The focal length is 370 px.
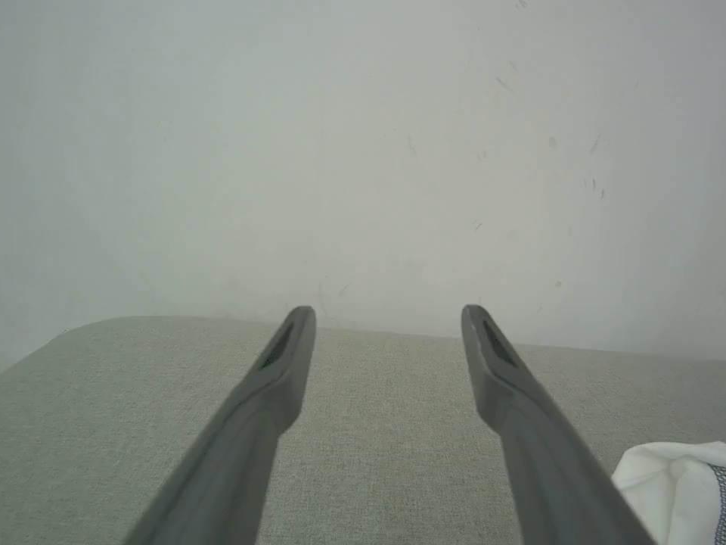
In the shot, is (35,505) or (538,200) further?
(538,200)

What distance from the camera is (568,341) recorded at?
24.16 inches

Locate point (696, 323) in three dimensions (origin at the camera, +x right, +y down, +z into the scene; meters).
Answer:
(0.586, 0.092, 0.588)

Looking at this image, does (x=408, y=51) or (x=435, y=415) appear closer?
(x=435, y=415)

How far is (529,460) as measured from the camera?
0.06 metres

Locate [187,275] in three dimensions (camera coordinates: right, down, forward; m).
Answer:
(-0.276, 0.004, 0.614)

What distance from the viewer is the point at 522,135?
487mm

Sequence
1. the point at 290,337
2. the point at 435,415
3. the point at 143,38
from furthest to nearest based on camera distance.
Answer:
the point at 143,38
the point at 435,415
the point at 290,337

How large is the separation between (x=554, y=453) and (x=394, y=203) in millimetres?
498

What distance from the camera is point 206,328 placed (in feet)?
1.58

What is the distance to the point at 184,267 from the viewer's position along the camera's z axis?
608mm

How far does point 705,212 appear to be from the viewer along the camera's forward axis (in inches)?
20.03

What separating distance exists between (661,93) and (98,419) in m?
0.73

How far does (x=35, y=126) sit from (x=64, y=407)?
42.1 cm

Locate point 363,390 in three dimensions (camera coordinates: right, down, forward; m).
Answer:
(0.000, 0.115, 0.365)

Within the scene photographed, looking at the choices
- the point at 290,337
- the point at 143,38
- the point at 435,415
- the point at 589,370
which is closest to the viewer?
the point at 290,337

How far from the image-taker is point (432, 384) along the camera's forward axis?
376 millimetres

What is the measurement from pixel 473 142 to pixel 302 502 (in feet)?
1.49

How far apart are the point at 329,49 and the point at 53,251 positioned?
1.726 ft

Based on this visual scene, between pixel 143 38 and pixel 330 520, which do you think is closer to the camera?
pixel 330 520

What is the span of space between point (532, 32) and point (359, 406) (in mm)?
486

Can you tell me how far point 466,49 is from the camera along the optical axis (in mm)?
451

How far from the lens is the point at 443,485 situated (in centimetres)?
26.6
